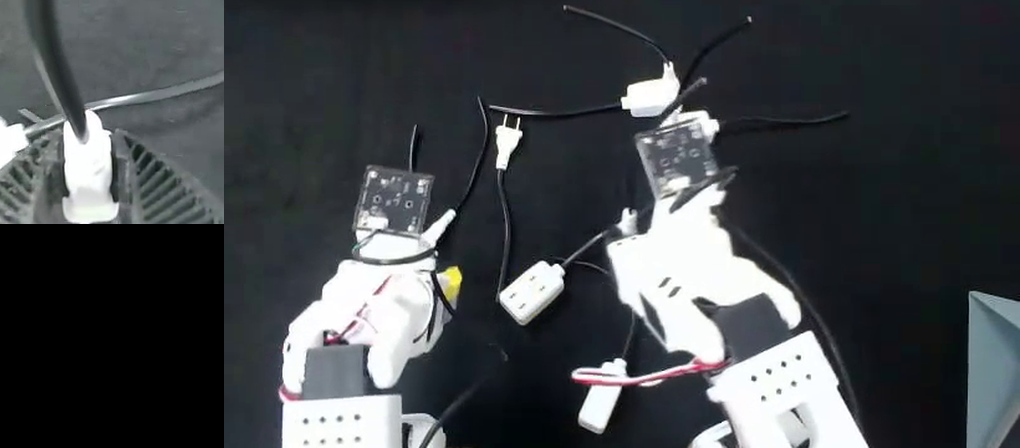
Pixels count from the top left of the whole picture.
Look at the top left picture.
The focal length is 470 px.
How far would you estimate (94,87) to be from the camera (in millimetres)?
224

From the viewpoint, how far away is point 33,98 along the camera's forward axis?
8.87 inches

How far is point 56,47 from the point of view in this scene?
92 millimetres

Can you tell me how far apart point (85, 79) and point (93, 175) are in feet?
0.359

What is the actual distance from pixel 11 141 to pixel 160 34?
8.7 cm

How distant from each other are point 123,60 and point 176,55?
0.025m

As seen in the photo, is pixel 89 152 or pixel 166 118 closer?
pixel 89 152

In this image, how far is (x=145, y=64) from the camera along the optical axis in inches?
8.81

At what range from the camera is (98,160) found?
0.120m

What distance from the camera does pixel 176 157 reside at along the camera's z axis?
0.213m

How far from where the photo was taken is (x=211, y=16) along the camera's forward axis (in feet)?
0.741

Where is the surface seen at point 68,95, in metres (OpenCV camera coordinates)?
(-0.010, -0.004, 0.104)

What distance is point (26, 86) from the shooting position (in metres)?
0.227

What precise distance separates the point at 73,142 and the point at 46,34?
0.039 m

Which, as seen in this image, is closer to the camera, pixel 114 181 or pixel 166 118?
pixel 114 181

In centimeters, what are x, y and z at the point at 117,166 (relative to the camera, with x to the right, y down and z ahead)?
(0.1, 1.4, 12.1)

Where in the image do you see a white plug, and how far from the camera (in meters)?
(87, 174), 0.120 meters
